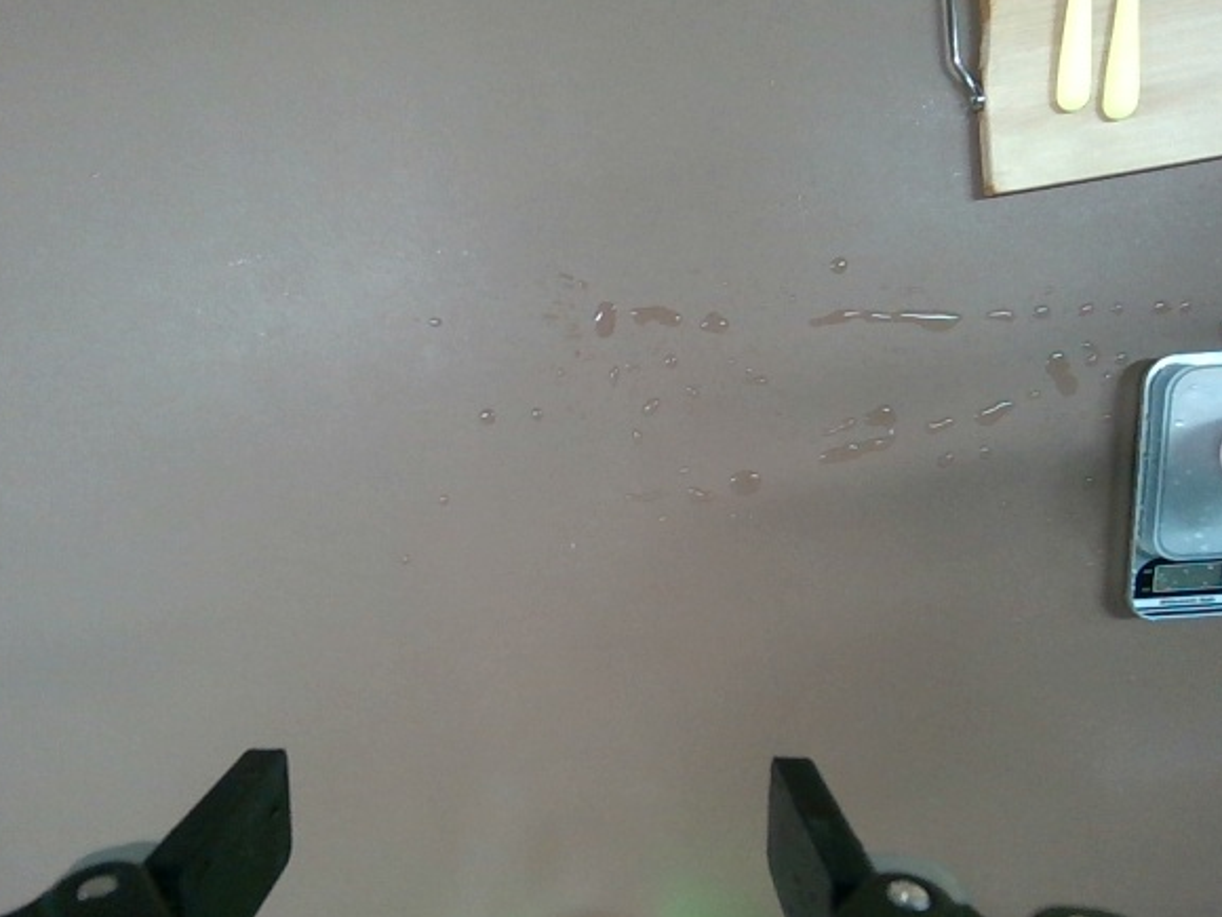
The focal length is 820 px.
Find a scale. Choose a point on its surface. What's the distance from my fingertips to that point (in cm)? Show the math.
Where the fingertips would meet: at (530, 802), depth ≈ 16.4 cm
Scale: at (1191, 506), depth ≈ 59.1 cm
Forward = object depth − fingertip depth = 59.1 − 16.4 = 42.7 cm
Right of the fingertips ≈ 45.6 cm
Down from the fingertips ≈ -5.3 cm
Straight-line distance = √(forward² + right² + down²) = √(42.7² + 45.6² + (-5.3)²) = 62.7 cm
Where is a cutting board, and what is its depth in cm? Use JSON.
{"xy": [1191, 116], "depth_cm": 56.0}
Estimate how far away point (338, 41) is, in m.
0.57
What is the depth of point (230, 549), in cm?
65.2
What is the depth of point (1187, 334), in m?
0.60
